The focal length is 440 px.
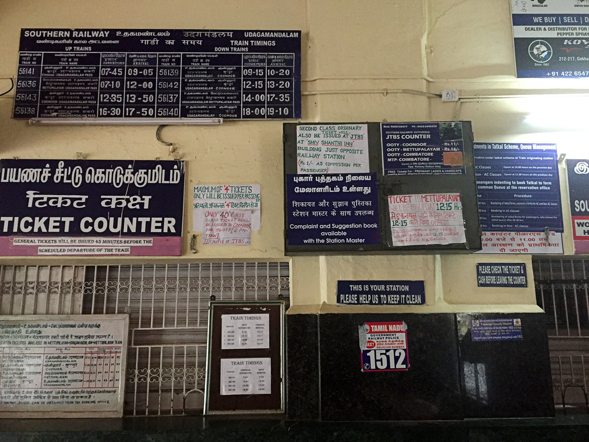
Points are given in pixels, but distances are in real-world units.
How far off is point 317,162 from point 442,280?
1350mm

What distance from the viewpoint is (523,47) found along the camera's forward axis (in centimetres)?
383

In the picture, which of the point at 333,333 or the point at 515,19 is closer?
the point at 333,333

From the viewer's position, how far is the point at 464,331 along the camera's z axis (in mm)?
3342

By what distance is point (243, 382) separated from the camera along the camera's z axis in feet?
11.5

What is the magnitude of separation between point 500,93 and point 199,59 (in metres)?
2.57

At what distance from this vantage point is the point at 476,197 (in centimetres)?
334

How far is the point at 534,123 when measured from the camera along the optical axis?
3725 mm

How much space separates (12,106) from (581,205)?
15.8ft

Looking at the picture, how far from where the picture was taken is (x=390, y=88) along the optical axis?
369 centimetres

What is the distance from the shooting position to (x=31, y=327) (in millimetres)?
3621

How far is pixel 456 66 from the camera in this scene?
3.80 m

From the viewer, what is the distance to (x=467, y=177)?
11.1 ft

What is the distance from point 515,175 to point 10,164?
13.5 feet

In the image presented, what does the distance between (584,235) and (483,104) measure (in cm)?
135

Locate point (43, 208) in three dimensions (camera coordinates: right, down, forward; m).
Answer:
(-1.97, -0.10, 3.49)

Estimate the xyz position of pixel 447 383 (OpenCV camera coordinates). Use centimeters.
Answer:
(112, 119, 323)

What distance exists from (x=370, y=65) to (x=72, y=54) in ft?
8.23

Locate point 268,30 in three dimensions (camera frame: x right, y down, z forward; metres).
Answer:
(-0.22, -1.64, 3.81)
